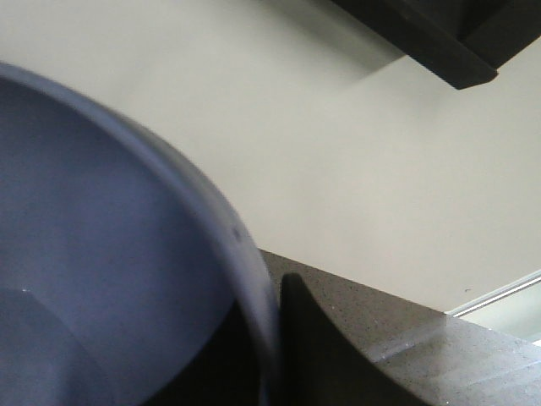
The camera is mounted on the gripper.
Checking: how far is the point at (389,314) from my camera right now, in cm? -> 60.5 centimetres or so.
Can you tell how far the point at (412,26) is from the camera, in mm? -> Around 254 millimetres.
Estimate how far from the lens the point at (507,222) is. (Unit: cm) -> Its depth is about 51.3 centimetres.
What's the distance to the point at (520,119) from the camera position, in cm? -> Approximately 39.1 centimetres.
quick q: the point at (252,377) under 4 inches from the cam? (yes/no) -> yes
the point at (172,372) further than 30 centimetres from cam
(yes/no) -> no
